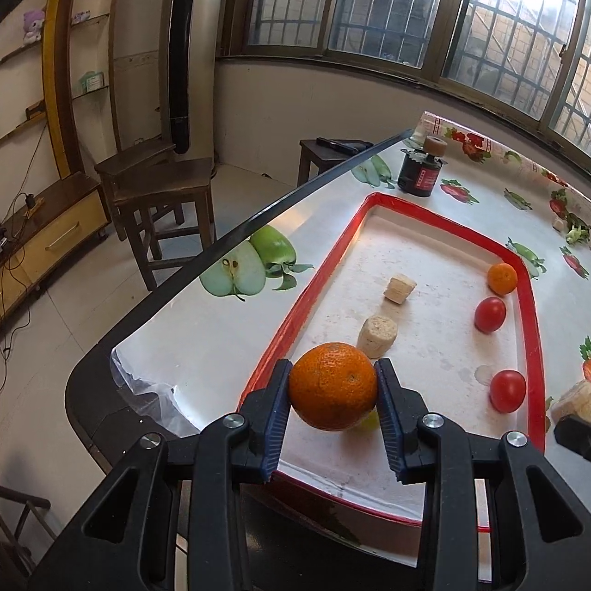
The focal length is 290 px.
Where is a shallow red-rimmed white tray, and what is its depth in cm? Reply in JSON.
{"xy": [437, 353], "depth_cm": 21.7}
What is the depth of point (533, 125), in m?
0.982
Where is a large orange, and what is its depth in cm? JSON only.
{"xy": [335, 378], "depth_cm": 10.0}
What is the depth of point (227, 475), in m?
0.056
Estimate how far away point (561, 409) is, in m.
0.190
